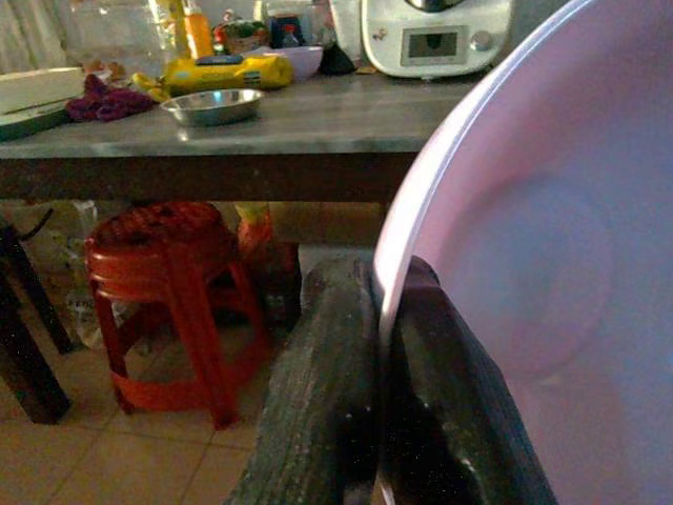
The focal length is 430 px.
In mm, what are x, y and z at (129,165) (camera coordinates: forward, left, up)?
(585, 290, 113)

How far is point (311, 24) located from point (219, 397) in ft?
3.010

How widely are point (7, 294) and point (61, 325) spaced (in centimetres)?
37.0

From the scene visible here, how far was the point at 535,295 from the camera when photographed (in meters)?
0.131

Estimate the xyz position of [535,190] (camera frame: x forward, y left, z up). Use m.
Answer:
(0.121, -0.056, 0.016)

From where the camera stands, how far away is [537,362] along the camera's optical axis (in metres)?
0.135

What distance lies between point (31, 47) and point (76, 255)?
63.2 cm

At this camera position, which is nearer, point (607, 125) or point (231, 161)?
point (607, 125)

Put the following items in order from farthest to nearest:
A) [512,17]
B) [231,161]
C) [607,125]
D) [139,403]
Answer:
[139,403] → [512,17] → [231,161] → [607,125]

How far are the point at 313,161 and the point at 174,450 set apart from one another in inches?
30.68

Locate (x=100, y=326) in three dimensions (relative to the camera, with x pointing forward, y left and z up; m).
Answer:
(0.934, 0.528, -0.176)

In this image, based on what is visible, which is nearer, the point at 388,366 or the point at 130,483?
the point at 388,366

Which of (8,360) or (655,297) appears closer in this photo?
(655,297)

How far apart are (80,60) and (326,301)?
143.6 centimetres

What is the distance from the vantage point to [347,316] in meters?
0.066

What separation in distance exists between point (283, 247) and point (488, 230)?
109.0cm

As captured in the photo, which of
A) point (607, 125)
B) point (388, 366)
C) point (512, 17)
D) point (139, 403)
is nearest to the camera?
point (388, 366)

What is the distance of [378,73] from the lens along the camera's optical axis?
0.972 m

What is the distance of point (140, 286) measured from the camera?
0.845m

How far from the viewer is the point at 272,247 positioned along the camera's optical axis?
1.197 metres

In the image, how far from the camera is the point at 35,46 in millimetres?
1189

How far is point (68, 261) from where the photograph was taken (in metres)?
1.094

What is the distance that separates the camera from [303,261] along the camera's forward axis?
113.8cm
